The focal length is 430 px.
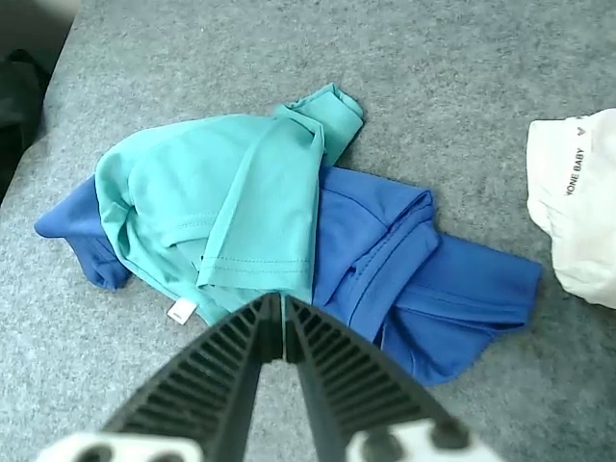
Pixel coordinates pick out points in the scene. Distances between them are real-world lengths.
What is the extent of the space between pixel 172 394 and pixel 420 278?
0.637 feet

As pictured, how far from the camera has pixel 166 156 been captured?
303 millimetres

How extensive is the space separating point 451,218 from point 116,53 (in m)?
0.394

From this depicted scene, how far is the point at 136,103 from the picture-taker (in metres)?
0.427

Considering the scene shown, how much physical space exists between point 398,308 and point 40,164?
0.394 metres

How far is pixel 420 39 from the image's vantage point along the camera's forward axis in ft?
1.095

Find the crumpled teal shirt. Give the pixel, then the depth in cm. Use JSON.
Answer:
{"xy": [213, 192], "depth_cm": 28.9}

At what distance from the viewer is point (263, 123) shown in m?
0.308

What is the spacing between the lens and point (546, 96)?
28.4 cm

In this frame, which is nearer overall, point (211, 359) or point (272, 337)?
point (211, 359)

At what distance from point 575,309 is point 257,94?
0.928 ft

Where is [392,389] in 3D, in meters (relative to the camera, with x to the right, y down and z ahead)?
(0.018, 0.032, 0.089)

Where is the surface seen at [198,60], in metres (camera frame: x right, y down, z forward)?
(-0.102, -0.164, 0.416)

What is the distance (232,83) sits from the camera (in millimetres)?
390

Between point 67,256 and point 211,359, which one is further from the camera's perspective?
point 67,256

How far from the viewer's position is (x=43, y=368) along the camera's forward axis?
0.353 meters

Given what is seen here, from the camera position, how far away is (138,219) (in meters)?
0.320

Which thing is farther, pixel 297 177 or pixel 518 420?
pixel 297 177
